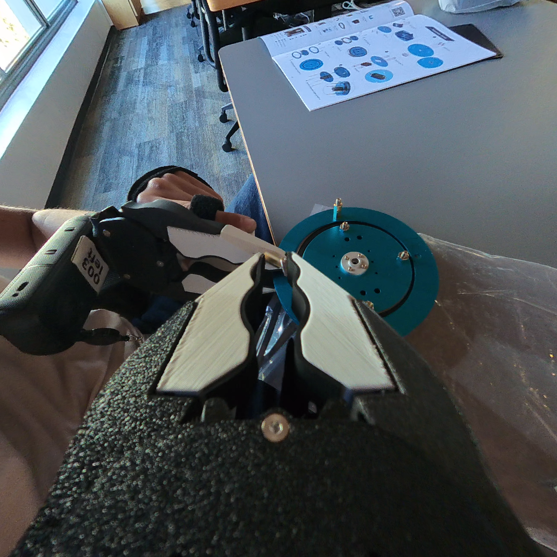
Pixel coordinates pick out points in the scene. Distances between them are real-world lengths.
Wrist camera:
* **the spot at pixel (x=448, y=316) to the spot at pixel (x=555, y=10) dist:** 61.8cm
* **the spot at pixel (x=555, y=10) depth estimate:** 38.9cm
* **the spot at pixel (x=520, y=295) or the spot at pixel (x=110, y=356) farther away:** the spot at pixel (x=110, y=356)
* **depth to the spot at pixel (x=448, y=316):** 17.6cm
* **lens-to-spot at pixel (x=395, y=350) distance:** 7.4cm
